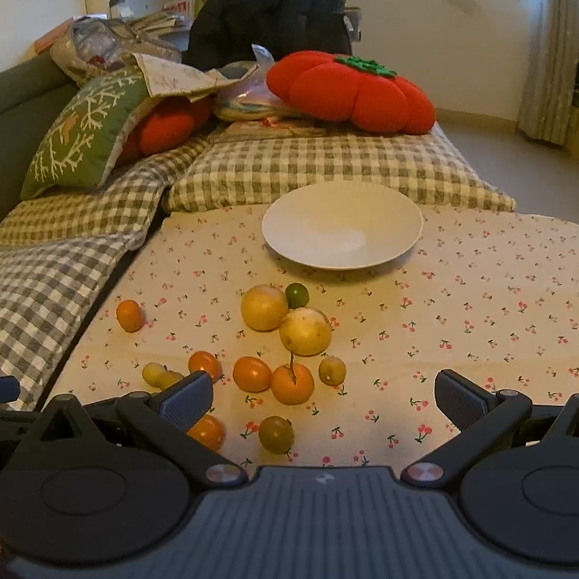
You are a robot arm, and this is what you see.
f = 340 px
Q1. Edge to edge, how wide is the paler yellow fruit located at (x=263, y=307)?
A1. Roughly 2.0 inches.

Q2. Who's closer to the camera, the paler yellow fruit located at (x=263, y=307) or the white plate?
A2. The paler yellow fruit is nearer the lens.

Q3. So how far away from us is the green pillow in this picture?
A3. About 19.0 inches from the camera.

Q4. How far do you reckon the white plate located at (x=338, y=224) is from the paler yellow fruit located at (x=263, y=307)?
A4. I'd say 7.9 inches.

